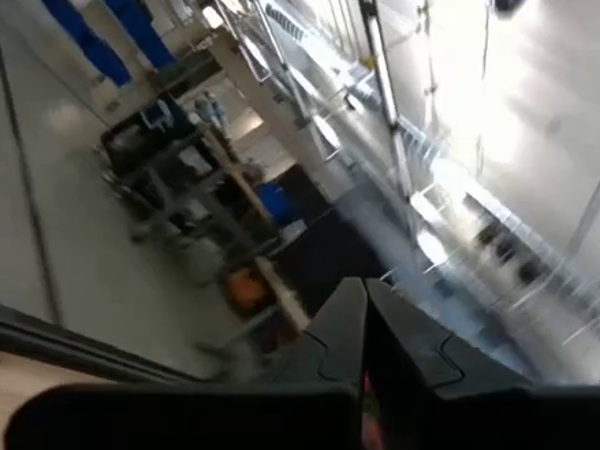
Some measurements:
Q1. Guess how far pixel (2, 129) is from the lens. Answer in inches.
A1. About 113.7 inches from the camera.

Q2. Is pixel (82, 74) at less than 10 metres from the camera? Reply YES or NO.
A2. YES

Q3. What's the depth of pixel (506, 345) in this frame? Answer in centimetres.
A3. Looks like 424.0 centimetres.

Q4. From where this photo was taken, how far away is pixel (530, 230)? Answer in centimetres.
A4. Roughly 352.8 centimetres.

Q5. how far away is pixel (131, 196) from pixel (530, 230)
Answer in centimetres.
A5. Around 351.8 centimetres.

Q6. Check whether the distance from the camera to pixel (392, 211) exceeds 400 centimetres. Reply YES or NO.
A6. YES

